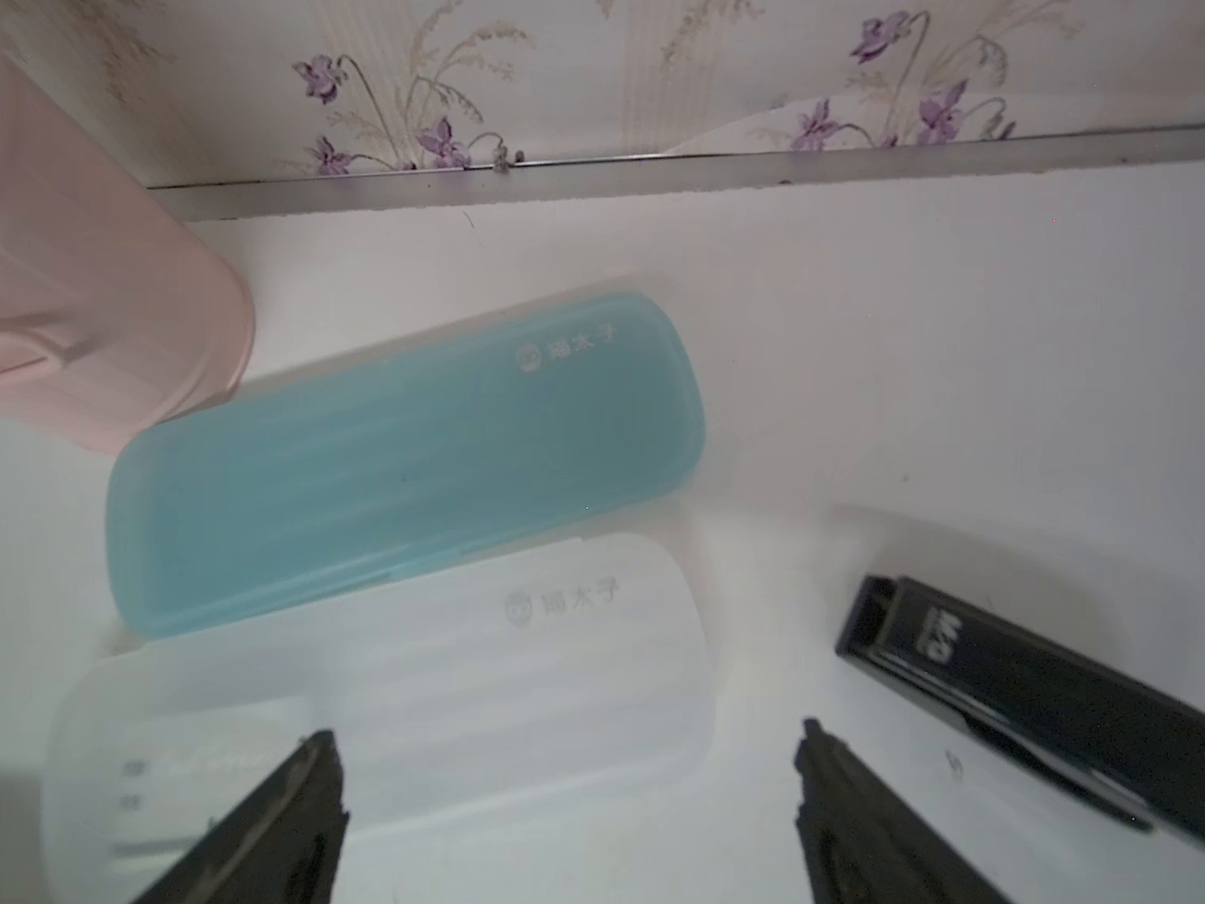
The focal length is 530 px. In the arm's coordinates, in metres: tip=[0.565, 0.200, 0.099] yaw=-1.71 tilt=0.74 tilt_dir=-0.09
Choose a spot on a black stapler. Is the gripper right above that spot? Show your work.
Black stapler: pixel (1069, 726)
Where the gripper would land: (571, 698)
Error right in the picture ≈ 0.134 m
Error up in the picture ≈ -0.001 m
Picture right, in the arm's axes = (cos(yaw), sin(yaw)) = (cos(-1.71), sin(-1.71)) = (-0.139, -0.990)
Picture up, in the arm's axes = (-sin(yaw), cos(yaw)) = (0.990, -0.139)
Move = error right × picture right + error up × picture up = 0.134 × (-0.139, -0.990) + (-0.001) × (0.990, -0.139) = (-0.020, -0.133) m
Target = tip + move = (0.565, 0.200) + (-0.020, -0.133) = (0.545, 0.067) m
Length of the move = √((-0.020)² + (-0.133)²) = 0.134 m
Lined up (within 0.02 m)? 0.134 ≥ 0.02, so no
